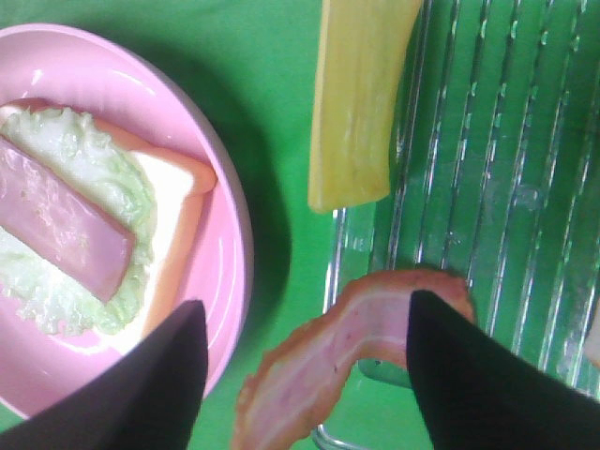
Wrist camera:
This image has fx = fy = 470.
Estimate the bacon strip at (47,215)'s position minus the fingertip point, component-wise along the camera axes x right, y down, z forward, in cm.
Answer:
-12.4, -2.8, 11.1
